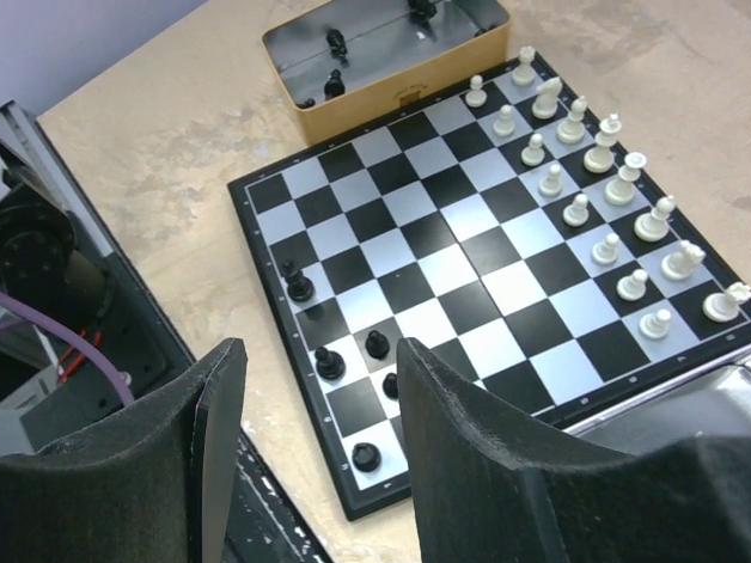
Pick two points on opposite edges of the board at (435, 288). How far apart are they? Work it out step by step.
Real span: about 28.1 cm
Edge pixels: (289, 352), (661, 190)
Span in the image = sqrt((661 - 289)^2 + (352 - 190)^2) = 406 px
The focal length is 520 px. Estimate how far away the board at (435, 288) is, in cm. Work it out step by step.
Depth = focal length * real span / span in the image = 520 * 28.1 / 406 = 36.0 cm
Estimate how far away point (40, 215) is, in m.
0.310
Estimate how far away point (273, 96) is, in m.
0.494
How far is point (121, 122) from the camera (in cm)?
52.2
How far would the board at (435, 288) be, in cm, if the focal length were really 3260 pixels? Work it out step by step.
Depth = focal length * real span / span in the image = 3260 * 28.1 / 406 = 225.6 cm
